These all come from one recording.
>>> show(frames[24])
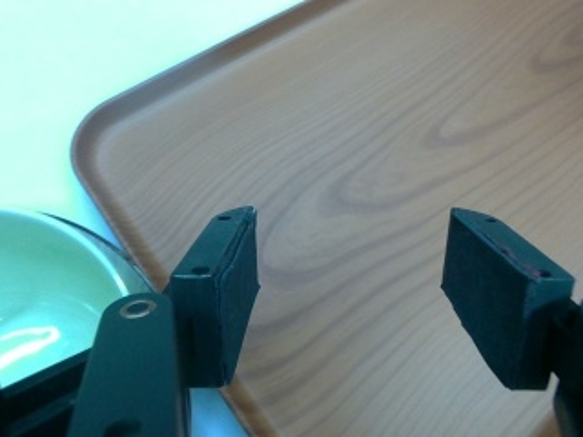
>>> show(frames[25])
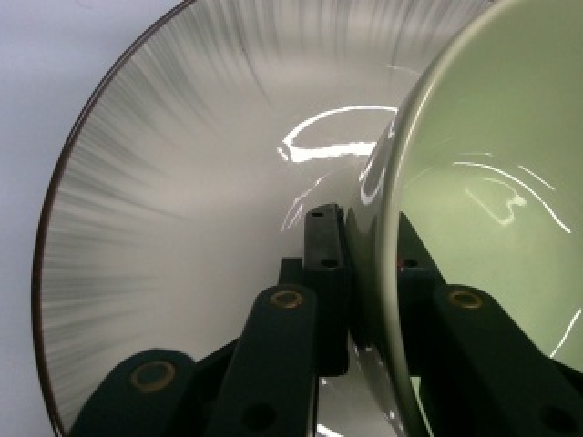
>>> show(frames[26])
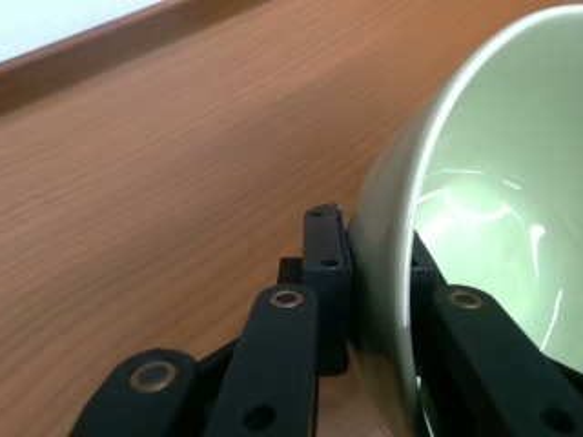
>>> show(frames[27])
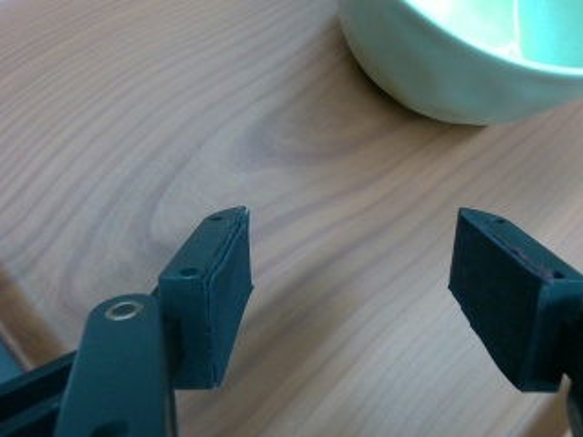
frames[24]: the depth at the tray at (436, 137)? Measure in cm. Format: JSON {"answer_cm": 22.8}
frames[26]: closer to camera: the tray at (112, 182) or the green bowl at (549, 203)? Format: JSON {"answer": "tray"}
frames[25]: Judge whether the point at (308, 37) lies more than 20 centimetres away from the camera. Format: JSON {"answer": false}
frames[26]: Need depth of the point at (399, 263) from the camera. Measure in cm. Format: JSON {"answer_cm": 7.2}
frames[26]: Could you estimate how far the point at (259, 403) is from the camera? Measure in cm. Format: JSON {"answer_cm": 5.1}
